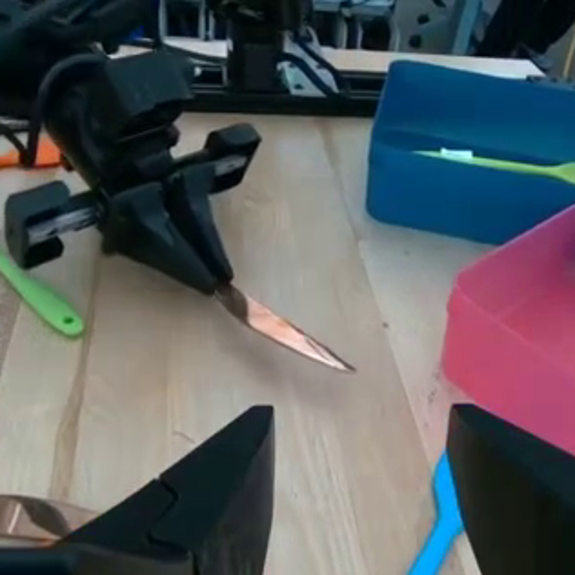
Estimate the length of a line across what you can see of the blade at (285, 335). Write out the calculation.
Physical span ≈ 9.2 cm
Edge pixels: (217, 290), (338, 370)
Apparent span = √((338 - 217)² + (370 - 290)²) = 145 px
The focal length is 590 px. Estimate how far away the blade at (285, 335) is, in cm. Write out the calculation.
Depth = focal length × physical span / apparent span = 590 × 9.2 / 145 = 37.4 cm
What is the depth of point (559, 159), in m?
0.586
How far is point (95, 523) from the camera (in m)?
0.063
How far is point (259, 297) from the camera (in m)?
0.403
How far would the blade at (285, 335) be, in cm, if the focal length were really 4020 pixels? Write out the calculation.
Depth = focal length × physical span / apparent span = 4020 × 9.2 / 145 = 255.1 cm
